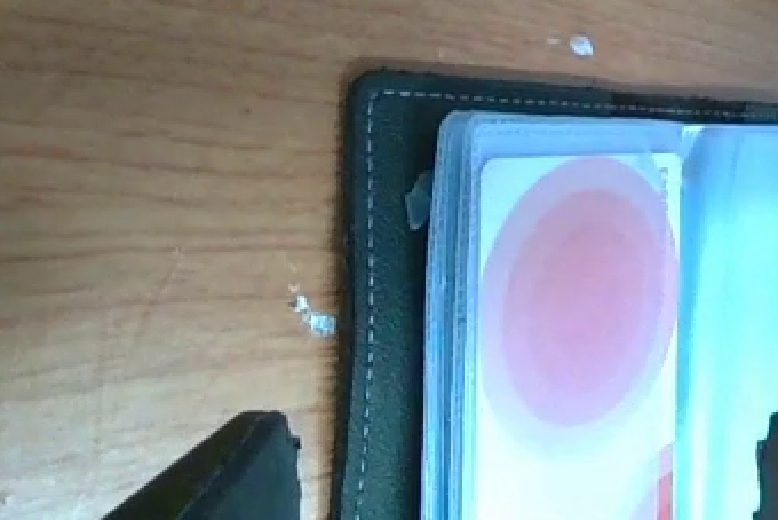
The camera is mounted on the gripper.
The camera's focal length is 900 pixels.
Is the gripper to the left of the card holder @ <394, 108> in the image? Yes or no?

No.

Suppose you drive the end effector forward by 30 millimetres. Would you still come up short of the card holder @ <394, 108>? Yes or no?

Yes.

